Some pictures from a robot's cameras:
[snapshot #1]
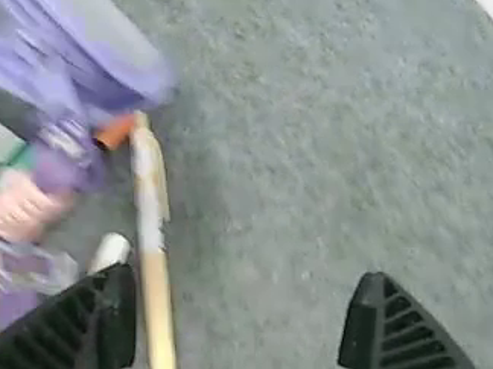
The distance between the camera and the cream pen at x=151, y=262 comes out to 32.6 centimetres.
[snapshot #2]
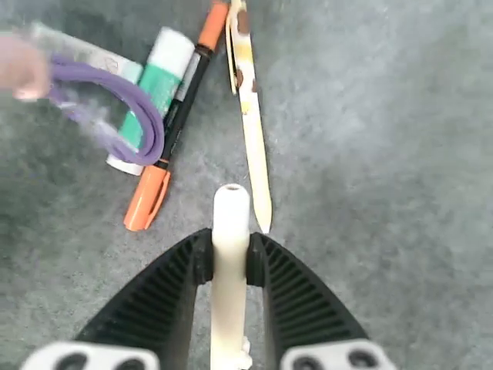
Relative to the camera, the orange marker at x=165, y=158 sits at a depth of 21.0 centimetres.
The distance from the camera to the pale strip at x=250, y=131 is 21.5 centimetres.
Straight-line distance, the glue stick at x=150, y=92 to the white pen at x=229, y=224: 11.4 centimetres.
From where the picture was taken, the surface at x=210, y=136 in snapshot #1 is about 37.1 centimetres away.
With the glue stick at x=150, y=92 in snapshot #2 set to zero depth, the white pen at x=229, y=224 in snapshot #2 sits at -7.8 centimetres.
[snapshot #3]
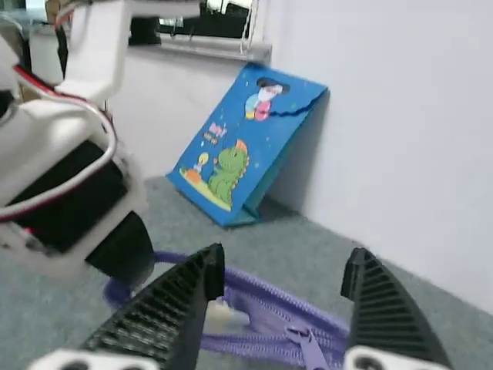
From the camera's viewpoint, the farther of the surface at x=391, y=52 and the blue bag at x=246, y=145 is the blue bag at x=246, y=145.
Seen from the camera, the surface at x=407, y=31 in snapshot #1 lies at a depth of 46.7 centimetres.
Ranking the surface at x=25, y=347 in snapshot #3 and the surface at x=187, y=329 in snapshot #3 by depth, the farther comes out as the surface at x=25, y=347 in snapshot #3.
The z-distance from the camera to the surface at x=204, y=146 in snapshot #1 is 36.6 centimetres.
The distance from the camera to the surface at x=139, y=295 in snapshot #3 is 9.4 centimetres.
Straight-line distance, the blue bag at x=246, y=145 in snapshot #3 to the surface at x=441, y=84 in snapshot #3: 27.2 centimetres.
